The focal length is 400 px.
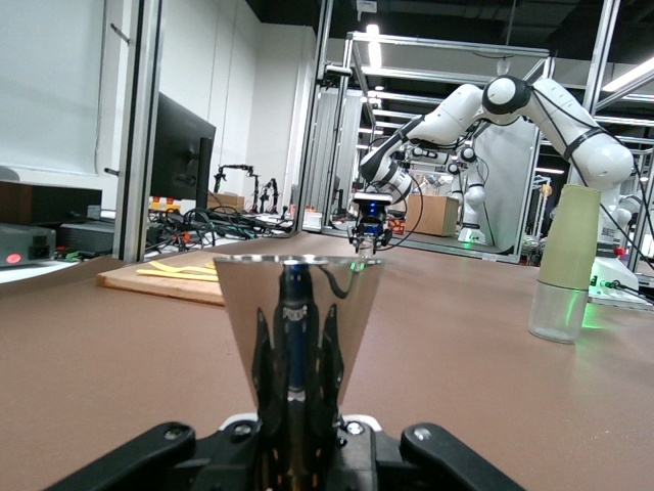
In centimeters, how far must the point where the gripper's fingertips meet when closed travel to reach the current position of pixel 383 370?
25.4

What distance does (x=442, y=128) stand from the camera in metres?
1.122

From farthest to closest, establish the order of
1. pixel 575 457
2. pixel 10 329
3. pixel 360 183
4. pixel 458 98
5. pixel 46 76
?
1. pixel 46 76
2. pixel 360 183
3. pixel 458 98
4. pixel 10 329
5. pixel 575 457

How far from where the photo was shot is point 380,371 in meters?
0.399

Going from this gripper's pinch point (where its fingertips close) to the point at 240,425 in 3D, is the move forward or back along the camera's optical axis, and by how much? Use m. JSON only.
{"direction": "back", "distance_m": 0.043}

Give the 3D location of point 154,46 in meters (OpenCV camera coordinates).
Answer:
(-0.294, -0.340, 0.657)

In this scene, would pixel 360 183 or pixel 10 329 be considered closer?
pixel 10 329

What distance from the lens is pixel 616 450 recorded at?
1.004 ft

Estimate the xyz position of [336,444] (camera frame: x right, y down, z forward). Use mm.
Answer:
(2, 52, 106)

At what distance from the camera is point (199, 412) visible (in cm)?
28.4

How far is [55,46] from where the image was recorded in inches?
102.74

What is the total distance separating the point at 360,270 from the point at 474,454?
0.195 feet

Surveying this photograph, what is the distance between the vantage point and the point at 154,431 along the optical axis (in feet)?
0.375

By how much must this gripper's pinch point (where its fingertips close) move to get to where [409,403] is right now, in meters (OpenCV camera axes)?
(0.078, 0.070, 0.176)

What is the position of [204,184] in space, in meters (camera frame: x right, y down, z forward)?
(-0.456, -0.236, 1.435)

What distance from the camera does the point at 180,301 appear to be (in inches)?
21.38

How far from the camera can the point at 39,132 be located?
2563 millimetres

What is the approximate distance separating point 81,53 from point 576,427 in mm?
3534

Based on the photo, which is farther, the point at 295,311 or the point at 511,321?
the point at 511,321

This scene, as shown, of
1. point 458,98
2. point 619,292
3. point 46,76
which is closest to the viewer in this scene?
point 619,292

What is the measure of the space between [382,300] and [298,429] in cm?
62.2

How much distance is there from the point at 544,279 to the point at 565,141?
1.595 ft

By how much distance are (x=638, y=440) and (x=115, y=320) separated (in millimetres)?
513

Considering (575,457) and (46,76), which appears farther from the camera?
(46,76)

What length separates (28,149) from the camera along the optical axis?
249.9cm

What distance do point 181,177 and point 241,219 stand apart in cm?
31.0

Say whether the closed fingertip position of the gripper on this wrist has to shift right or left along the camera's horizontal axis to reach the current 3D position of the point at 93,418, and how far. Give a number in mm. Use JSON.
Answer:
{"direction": "left", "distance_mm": 147}
